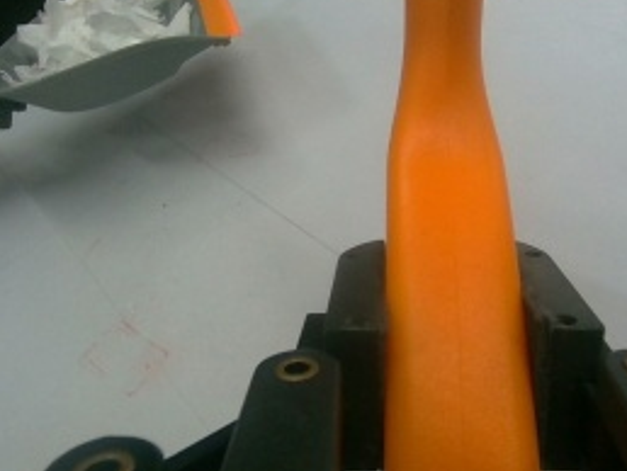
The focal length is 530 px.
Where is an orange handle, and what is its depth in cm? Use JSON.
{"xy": [460, 460], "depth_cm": 7.3}
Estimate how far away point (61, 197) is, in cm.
34.6
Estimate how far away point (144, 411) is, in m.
0.219
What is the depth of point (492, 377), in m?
0.079
